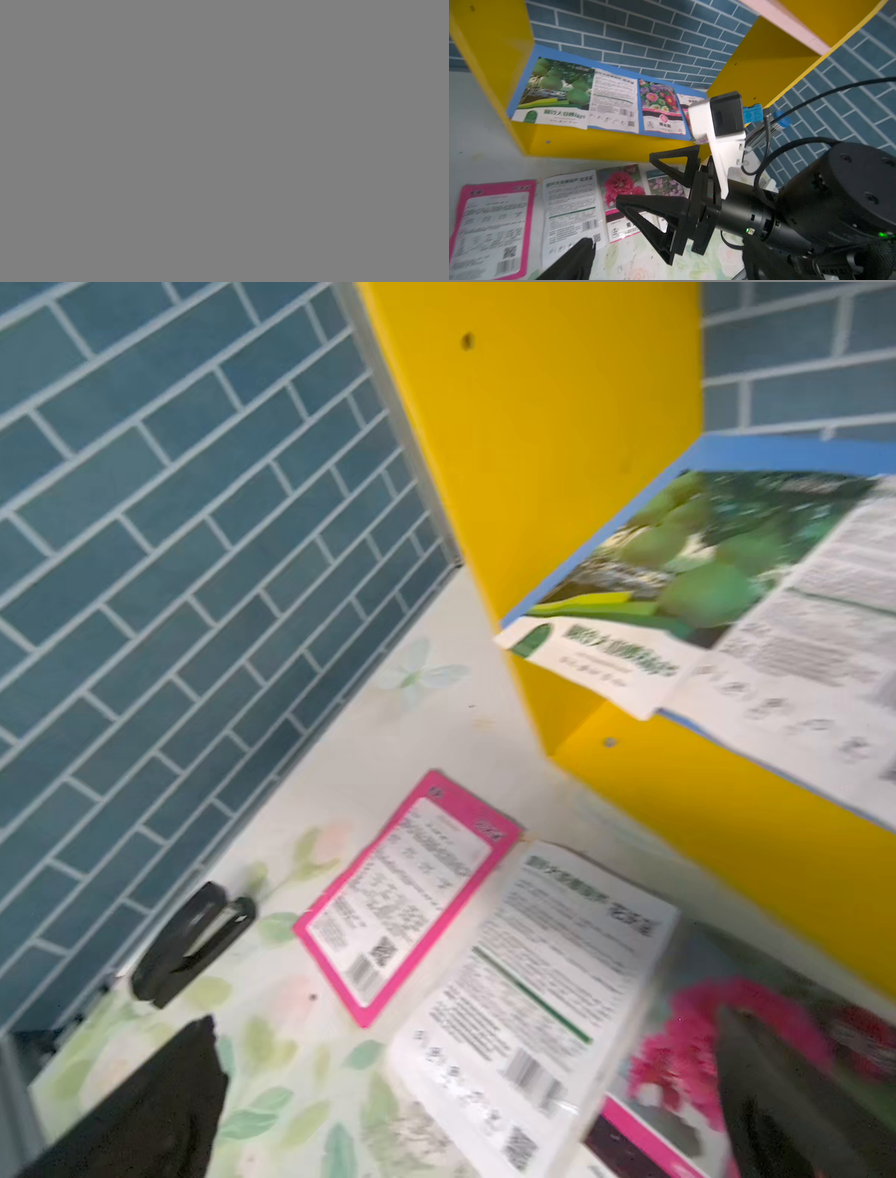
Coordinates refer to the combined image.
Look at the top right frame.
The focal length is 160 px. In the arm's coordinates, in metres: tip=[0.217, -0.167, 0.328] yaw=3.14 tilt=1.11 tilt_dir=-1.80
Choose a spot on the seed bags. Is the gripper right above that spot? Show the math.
Seed bags: at (558, 94)
Going straight down, the gripper lands at: (606, 256)
Offset right in the picture ≈ -0.160 m
Offset up in the picture ≈ 0.251 m
Picture right, in the arm's axes = (cos(yaw), sin(yaw)) = (cos(3.14), sin(3.14)) = (-1.000, 0.002)
Picture up, in the arm's axes = (-sin(yaw), cos(yaw)) = (-0.002, -1.000)
Move = offset right * picture right + offset up * picture up = -0.160 * (-1.000, 0.002) + 0.251 * (-0.002, -1.000) = (0.159, -0.251) m
Goal = tip + move = (0.217, -0.167) + (0.159, -0.251) = (0.376, -0.418) m
Distance to move = sqrt(0.159^2 + (-0.251)^2) = 0.297 m
Lined up (within 0.02 m)? 0.297 >= 0.02, so no
